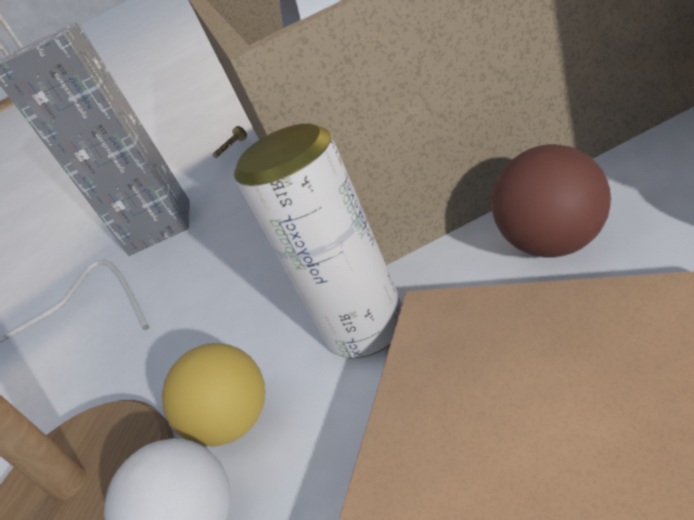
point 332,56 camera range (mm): 320
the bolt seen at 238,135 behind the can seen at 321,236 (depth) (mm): 410
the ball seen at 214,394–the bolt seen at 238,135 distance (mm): 463
